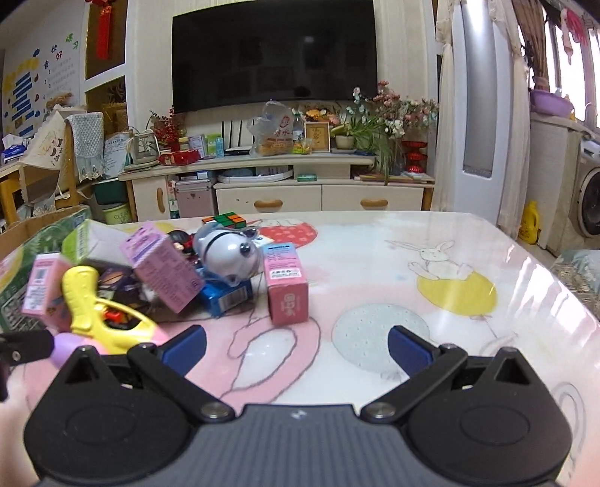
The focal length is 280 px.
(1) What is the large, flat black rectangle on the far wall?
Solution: It is a television.
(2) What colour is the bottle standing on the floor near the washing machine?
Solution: The bottle is yellow.
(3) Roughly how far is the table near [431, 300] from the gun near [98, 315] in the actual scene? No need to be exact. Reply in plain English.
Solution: I get 320 mm.
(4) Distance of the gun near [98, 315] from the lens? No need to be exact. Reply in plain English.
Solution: About 186 mm from the camera.
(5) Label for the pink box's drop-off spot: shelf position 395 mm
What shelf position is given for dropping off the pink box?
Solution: 395 mm
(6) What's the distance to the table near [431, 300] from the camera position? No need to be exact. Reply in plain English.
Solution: Around 270 mm.
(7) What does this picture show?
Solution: A black gripper faces a glossy table with cartoon rabbit designs, with small boxes and toys piled on the left and a living room in the background.
